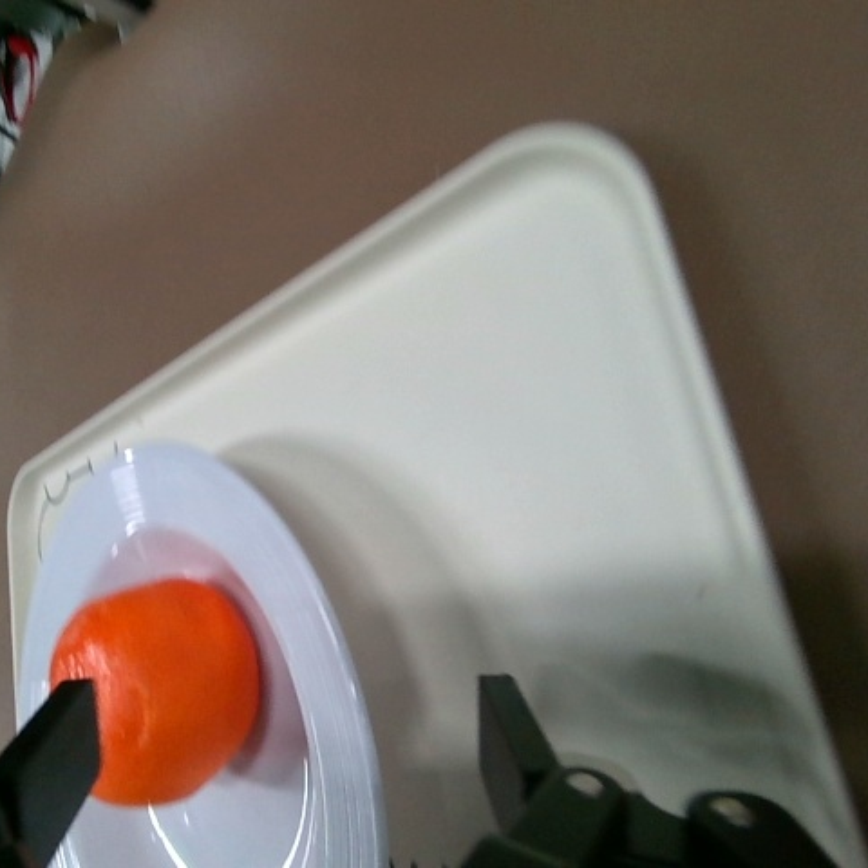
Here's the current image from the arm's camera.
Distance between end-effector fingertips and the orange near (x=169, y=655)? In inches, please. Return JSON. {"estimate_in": 2.7}
